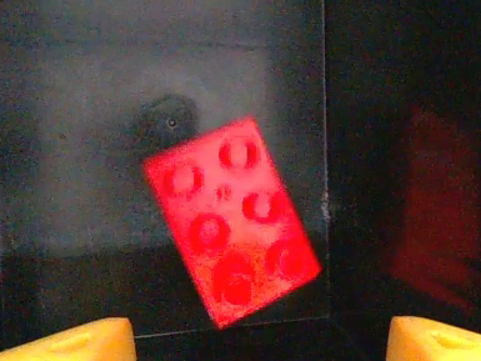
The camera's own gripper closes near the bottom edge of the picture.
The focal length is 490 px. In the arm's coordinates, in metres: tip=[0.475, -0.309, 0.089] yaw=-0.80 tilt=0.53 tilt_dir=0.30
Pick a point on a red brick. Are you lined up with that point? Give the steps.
Red brick: at (229, 221)
Where the gripper would land: (221, 293)
Offset right in the picture ≈ 0.002 m
Offset up in the picture ≈ 0.019 m
Picture right, in the arm's axes = (cos(yaw), sin(yaw)) = (cos(-0.80), sin(-0.80)) = (0.697, -0.717)
Picture up, in the arm's axes = (-sin(yaw), cos(yaw)) = (0.717, 0.697)
Move = offset right · picture right + offset up · picture up = 0.002 · (0.697, -0.717) + 0.019 · (0.717, 0.697) = (0.015, 0.012) m
Goal = tip + move = (0.475, -0.309) + (0.015, 0.012) = (0.490, -0.297) m
Distance to move = √(0.015² + 0.012²) = 0.019 m
Lined up (within 0.02 m)? 0.019 < 0.02, so yes
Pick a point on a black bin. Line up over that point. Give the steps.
Black bin: at (114, 20)
Where the gripper would land: (221, 293)
Offset right in the picture ≈ -0.027 m
Offset up in the picture ≈ 0.077 m
Picture right, in the arm's axes = (cos(yaw), sin(yaw)) = (cos(-0.80), sin(-0.80)) = (0.697, -0.717)
Picture up, in the arm's axes = (-sin(yaw), cos(yaw)) = (0.717, 0.697)
Move = offset right · picture right + offset up · picture up = -0.027 · (0.697, -0.717) + 0.077 · (0.717, 0.697) = (0.036, 0.073) m
Goal = tip + move = (0.475, -0.309) + (0.036, 0.073) = (0.511, -0.236) m
Distance to move = √(0.036² + 0.073²) = 0.081 m
Already lined up (within 0.02 m)? 0.081 ≥ 0.02, so no
